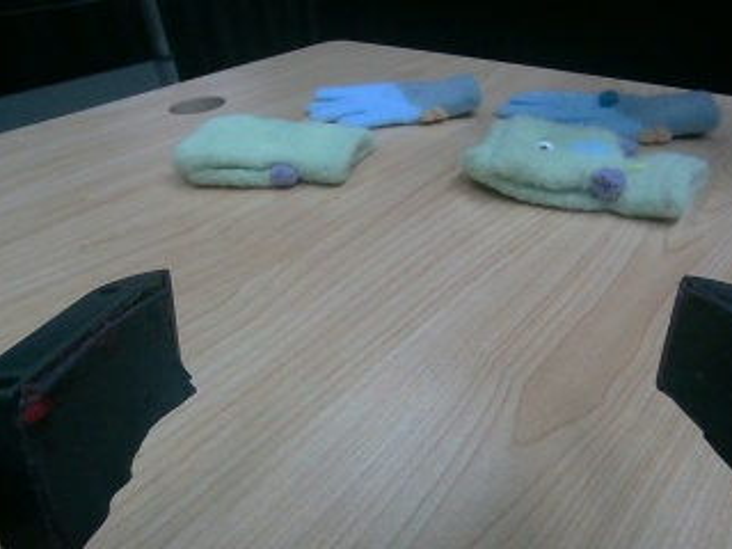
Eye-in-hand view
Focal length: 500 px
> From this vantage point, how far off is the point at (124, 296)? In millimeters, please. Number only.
78
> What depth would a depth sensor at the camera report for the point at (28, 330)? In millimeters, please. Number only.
203
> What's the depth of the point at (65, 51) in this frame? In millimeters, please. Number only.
1407
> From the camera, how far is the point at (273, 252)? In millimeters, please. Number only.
239
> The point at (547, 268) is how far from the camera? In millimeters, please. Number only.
215
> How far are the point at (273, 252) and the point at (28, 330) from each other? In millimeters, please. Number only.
105
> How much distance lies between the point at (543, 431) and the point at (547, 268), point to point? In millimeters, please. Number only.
86
